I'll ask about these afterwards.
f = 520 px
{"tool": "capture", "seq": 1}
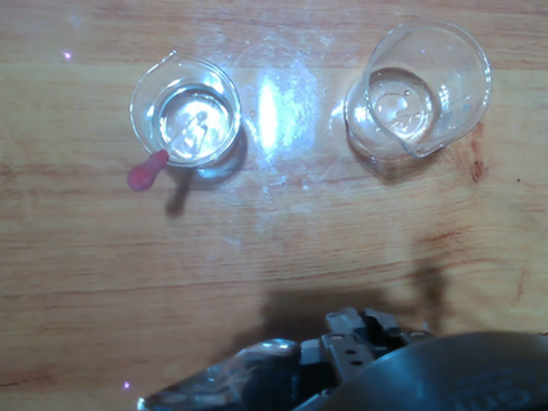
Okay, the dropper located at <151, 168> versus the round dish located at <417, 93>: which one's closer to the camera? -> the dropper
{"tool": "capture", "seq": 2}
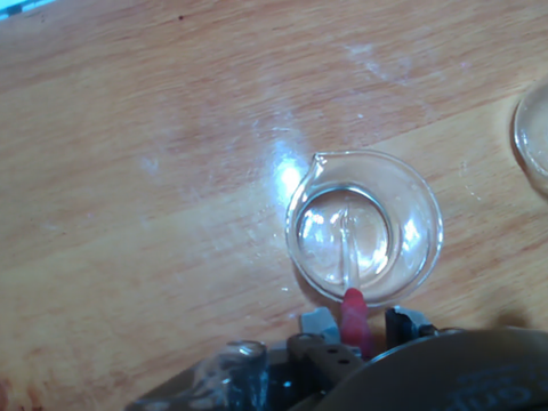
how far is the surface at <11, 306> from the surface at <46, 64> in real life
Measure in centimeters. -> approx. 16.0 centimetres
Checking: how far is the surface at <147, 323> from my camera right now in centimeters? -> approx. 32.2 centimetres
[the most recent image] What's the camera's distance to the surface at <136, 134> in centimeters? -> approx. 33.7 centimetres
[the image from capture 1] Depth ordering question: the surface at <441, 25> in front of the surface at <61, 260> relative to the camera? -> yes
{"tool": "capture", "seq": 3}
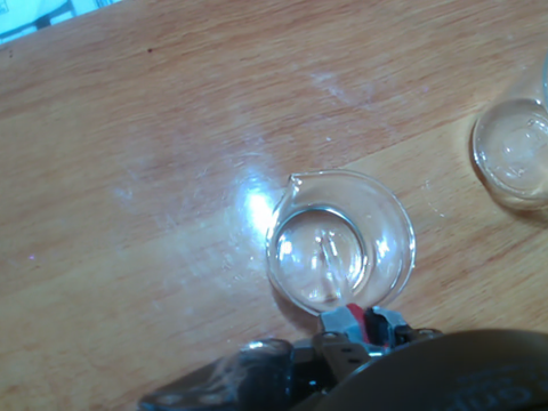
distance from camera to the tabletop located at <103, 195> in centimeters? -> approx. 33.5 centimetres
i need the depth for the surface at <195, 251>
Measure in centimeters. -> approx. 33.0 centimetres
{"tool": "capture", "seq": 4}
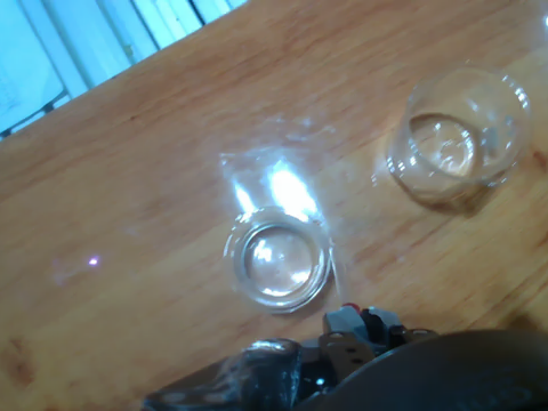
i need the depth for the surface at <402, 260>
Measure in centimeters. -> approx. 41.3 centimetres
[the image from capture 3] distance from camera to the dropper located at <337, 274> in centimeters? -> approx. 32.4 centimetres
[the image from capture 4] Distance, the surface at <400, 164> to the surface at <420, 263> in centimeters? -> approx. 8.1 centimetres
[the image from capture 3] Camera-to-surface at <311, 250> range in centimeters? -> approx. 32.7 centimetres
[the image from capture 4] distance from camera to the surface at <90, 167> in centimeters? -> approx. 44.8 centimetres
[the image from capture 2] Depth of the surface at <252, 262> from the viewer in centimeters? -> approx. 32.4 centimetres
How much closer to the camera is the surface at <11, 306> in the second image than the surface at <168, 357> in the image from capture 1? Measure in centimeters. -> 10.2 centimetres
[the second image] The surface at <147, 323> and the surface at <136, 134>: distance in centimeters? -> approx. 12.2 centimetres
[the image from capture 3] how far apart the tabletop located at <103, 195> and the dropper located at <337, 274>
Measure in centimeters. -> approx. 15.9 centimetres
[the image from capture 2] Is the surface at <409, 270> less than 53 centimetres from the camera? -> yes
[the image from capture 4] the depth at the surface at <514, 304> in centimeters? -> approx. 40.2 centimetres
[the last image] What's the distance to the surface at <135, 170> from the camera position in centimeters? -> approx. 44.3 centimetres
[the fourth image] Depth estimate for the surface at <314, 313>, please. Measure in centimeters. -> approx. 41.6 centimetres
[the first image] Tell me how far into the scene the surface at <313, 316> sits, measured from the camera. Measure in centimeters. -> approx. 42.9 centimetres
